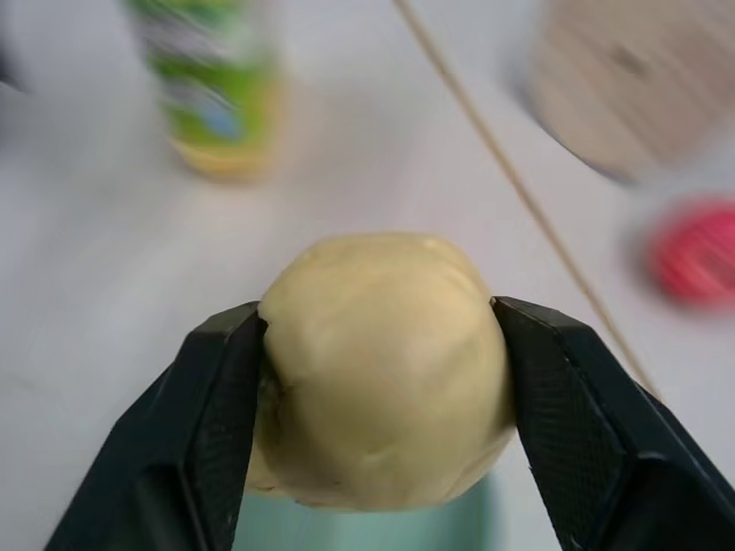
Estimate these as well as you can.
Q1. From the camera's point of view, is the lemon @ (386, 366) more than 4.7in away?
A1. no

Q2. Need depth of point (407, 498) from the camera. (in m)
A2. 0.082m

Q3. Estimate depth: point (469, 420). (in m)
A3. 0.079m

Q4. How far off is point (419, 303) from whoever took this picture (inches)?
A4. 3.2in

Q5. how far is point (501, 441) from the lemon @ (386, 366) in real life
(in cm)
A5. 3.1cm

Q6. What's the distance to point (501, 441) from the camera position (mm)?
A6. 87mm

